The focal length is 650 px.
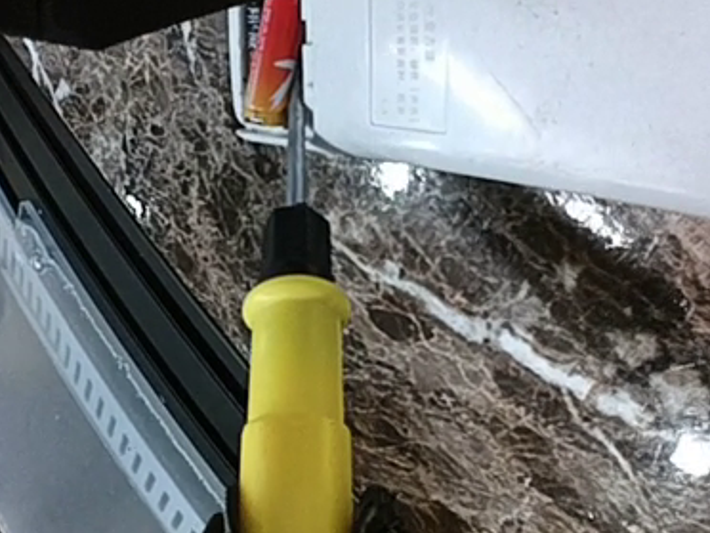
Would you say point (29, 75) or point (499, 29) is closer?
point (499, 29)

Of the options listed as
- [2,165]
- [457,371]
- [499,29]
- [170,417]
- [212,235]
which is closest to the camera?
[499,29]

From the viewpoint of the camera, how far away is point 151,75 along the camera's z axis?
202 mm

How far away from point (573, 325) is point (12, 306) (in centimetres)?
31.6

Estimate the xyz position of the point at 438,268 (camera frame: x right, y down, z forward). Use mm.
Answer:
(19, 1, 150)

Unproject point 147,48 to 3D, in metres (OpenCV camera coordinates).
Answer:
(-0.068, -0.071, 0.199)

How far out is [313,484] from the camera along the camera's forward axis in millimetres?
88

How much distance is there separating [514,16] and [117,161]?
0.558ft

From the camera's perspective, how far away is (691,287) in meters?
0.113

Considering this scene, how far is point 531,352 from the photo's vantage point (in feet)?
0.458

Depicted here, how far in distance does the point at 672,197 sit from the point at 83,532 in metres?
0.385

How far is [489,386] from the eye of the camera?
0.490 feet

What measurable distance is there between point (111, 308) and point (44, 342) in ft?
0.278

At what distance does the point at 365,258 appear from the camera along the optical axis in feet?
0.536

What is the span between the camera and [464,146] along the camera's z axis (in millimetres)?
117

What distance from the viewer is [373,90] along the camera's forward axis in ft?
0.413

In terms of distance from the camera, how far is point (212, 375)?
0.221 m

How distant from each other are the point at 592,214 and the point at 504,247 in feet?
0.070

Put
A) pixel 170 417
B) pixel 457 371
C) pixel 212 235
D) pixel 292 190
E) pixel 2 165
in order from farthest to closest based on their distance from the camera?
1. pixel 2 165
2. pixel 170 417
3. pixel 212 235
4. pixel 457 371
5. pixel 292 190

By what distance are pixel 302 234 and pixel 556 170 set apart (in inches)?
1.81

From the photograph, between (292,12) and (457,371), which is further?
(457,371)

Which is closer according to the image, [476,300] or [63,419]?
[476,300]

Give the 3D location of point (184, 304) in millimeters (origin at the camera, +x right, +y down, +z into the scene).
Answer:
(-59, 14, 222)
